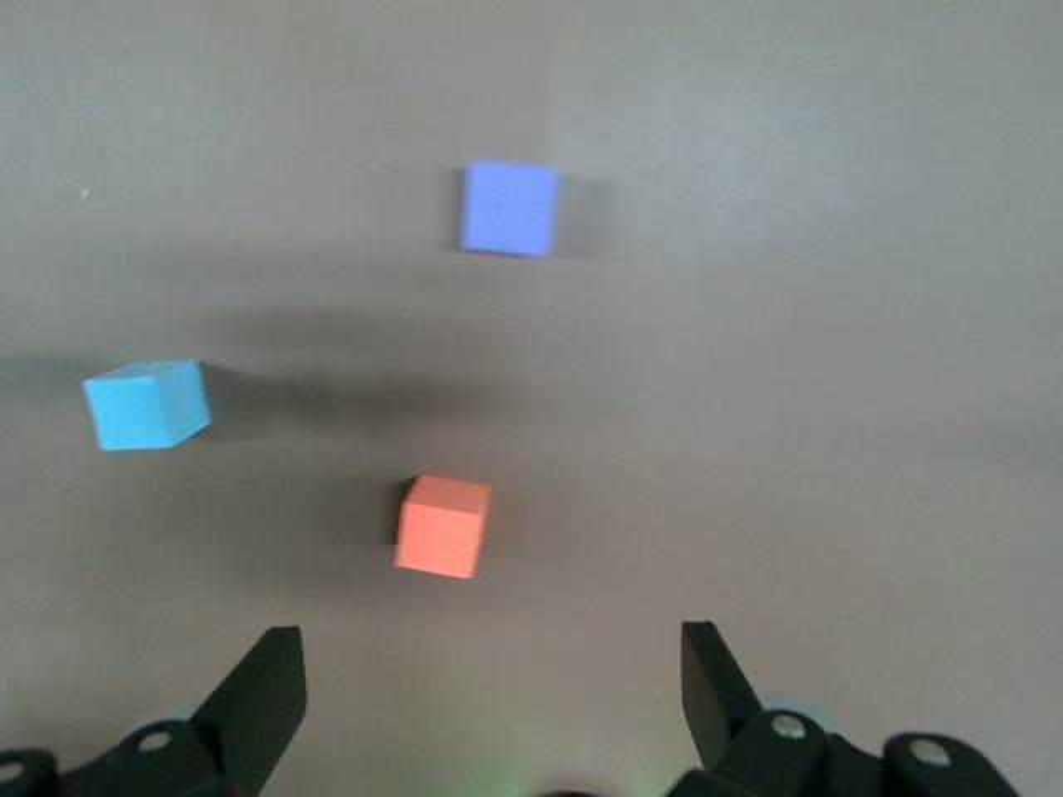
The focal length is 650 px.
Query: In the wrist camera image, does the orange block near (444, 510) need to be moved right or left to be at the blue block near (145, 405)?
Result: Left.
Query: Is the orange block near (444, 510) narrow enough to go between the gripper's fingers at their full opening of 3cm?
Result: No.
